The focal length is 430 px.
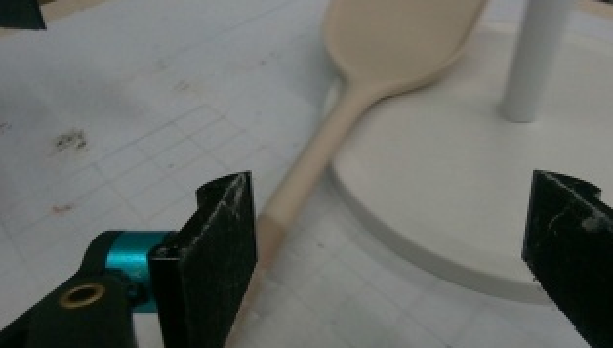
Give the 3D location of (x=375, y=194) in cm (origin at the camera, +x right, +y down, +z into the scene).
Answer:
(3.1, 0.9, 18.7)

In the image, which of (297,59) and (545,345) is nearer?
(545,345)

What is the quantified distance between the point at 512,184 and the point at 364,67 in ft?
0.347

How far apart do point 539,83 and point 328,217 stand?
0.119 meters

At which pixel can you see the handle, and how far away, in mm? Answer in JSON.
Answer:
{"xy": [311, 173], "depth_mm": 197}

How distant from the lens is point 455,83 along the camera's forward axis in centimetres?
23.9

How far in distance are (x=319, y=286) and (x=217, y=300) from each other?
96mm

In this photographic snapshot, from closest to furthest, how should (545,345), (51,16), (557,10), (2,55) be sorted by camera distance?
(545,345) → (557,10) → (2,55) → (51,16)

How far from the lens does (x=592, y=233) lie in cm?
7.2

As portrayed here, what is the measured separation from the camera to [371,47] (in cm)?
24.8

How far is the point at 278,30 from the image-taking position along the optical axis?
1.086 feet

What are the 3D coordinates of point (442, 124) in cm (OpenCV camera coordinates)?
(7.1, -2.6, 21.5)

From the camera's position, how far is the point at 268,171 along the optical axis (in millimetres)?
222

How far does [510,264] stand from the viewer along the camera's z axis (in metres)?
0.154

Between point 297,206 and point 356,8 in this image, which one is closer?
point 297,206

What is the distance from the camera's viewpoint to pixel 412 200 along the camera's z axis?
0.598 ft

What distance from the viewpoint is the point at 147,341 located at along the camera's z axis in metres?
0.162

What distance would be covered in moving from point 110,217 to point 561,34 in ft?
0.733
